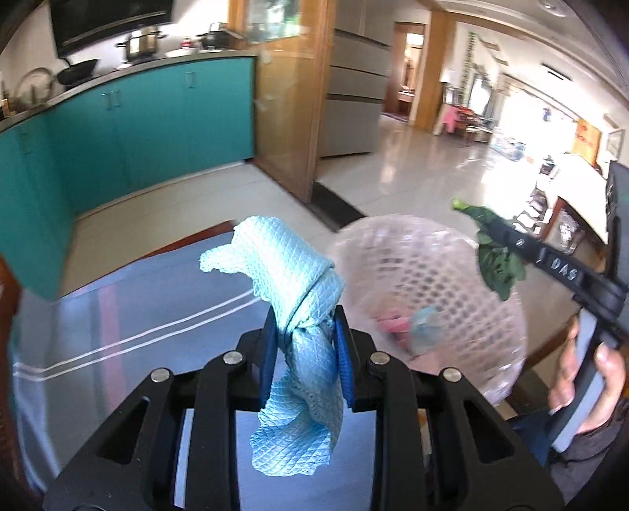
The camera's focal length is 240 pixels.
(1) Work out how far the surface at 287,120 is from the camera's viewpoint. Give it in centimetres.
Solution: 108.6 centimetres
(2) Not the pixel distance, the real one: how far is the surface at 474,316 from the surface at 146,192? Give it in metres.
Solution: 1.622 metres
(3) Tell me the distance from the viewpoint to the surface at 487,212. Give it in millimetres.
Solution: 160 millimetres
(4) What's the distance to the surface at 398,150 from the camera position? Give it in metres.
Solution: 2.166 metres
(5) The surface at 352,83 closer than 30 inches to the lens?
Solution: No
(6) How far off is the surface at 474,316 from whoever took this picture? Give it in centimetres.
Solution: 29.5 centimetres
